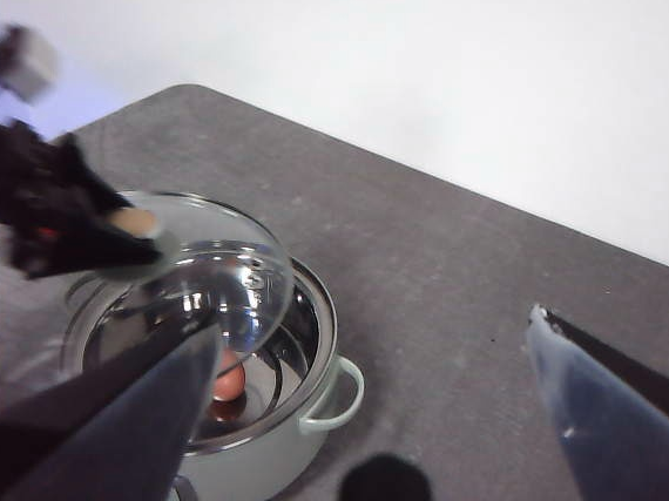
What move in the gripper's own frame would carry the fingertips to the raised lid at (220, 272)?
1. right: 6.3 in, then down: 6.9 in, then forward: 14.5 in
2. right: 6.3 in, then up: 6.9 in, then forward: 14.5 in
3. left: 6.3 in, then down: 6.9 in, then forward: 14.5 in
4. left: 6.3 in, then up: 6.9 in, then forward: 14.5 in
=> 3
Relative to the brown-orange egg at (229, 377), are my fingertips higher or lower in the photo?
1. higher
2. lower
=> 1
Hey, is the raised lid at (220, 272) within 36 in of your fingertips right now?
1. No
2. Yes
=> 2
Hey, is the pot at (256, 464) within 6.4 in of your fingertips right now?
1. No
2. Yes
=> 1
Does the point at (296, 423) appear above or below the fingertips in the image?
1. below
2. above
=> 1
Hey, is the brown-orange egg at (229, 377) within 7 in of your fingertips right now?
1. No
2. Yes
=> 1
